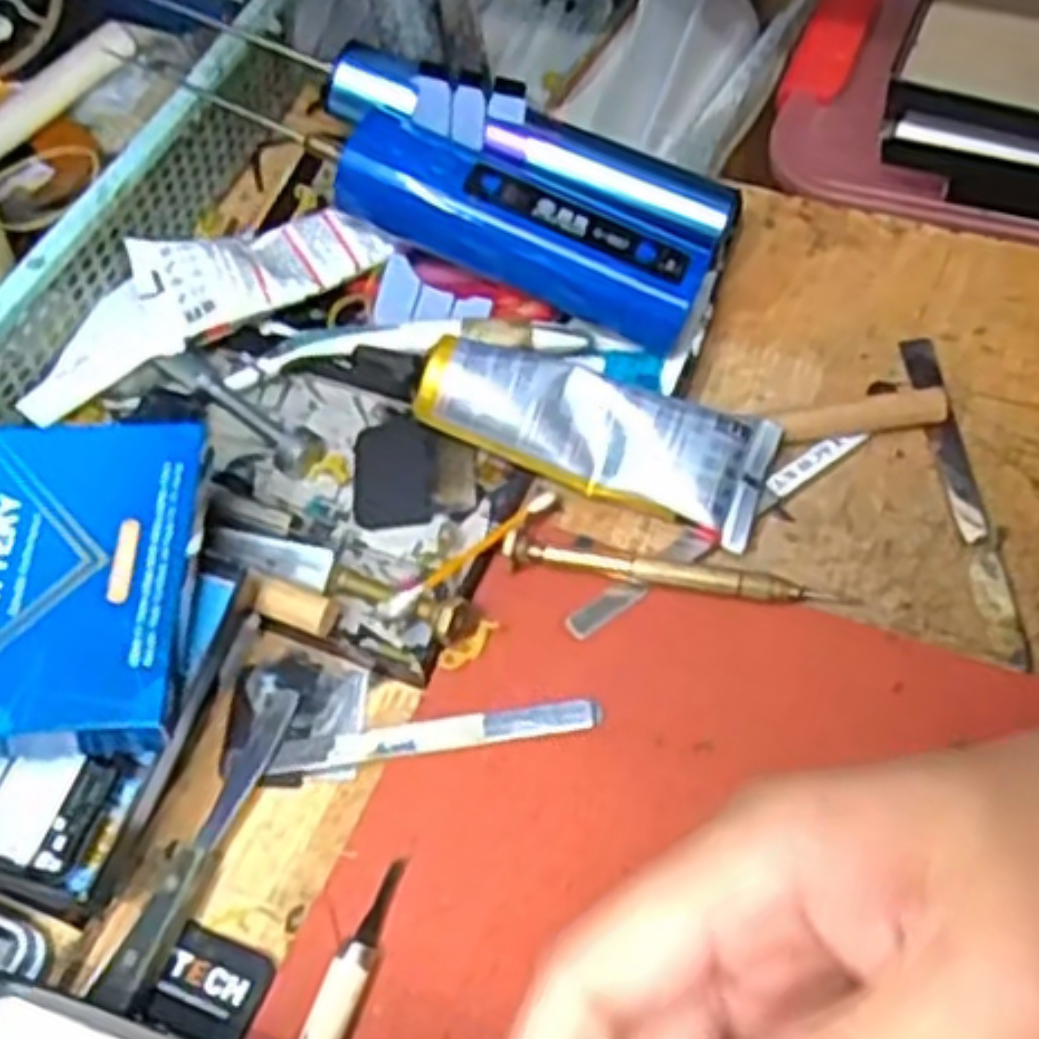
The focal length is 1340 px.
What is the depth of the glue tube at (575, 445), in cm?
44.4
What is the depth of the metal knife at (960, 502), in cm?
44.1
